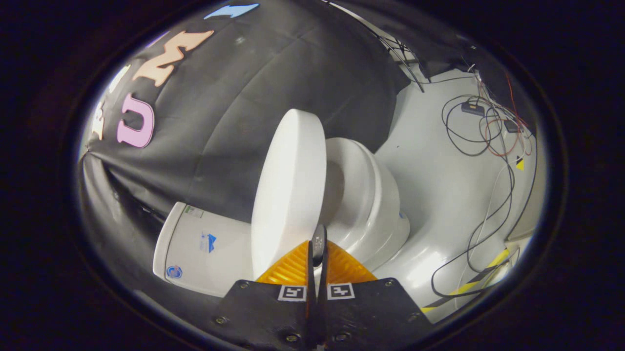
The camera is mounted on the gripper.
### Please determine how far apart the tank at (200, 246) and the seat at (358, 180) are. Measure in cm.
Roughly 43.1 centimeters.

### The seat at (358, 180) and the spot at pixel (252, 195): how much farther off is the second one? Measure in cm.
Around 51.5 centimeters deeper.

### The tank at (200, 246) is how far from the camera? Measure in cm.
Maybe 31.0 centimeters.

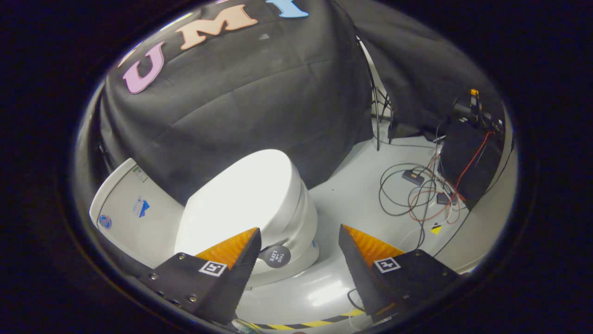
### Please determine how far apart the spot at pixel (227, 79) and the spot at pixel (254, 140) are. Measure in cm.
Roughly 33.8 centimeters.

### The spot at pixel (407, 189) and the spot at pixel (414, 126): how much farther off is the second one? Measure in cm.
Around 10.9 centimeters deeper.

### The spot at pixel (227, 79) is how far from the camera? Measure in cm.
Maybe 44.7 centimeters.

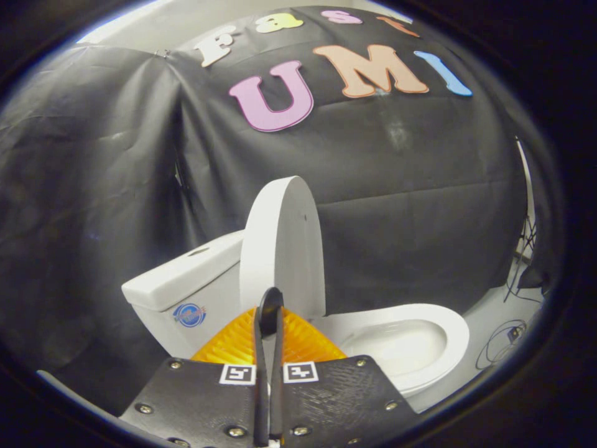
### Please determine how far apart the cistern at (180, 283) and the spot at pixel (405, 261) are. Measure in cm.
Roughly 66.5 centimeters.

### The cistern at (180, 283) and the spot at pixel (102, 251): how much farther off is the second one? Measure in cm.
Around 14.0 centimeters deeper.

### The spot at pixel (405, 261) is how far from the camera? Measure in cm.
Maybe 62.4 centimeters.

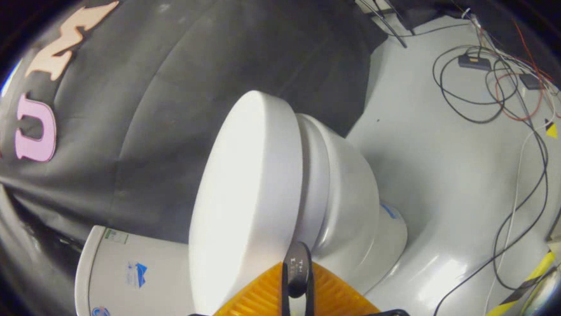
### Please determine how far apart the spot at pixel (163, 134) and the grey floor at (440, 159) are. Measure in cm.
Roughly 78.4 centimeters.

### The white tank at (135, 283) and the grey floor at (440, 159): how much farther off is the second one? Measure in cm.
Around 16.0 centimeters deeper.

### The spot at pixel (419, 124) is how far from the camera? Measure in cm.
Maybe 52.0 centimeters.

